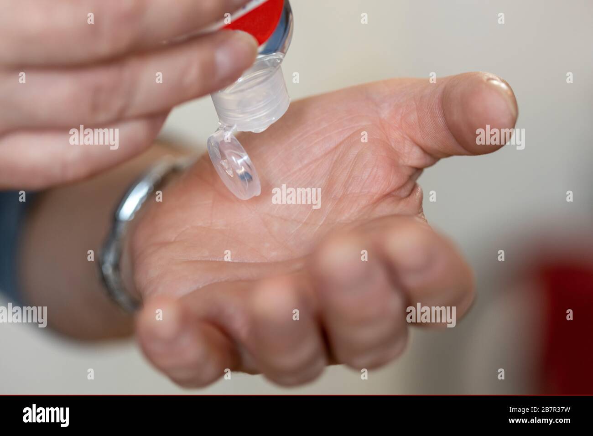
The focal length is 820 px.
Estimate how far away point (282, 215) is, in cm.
22.7
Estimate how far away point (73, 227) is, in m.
0.295
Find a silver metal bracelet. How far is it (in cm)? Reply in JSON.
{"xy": [122, 226], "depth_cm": 27.2}
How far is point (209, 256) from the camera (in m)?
0.220
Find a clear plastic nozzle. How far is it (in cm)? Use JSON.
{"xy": [247, 116], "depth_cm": 22.8}
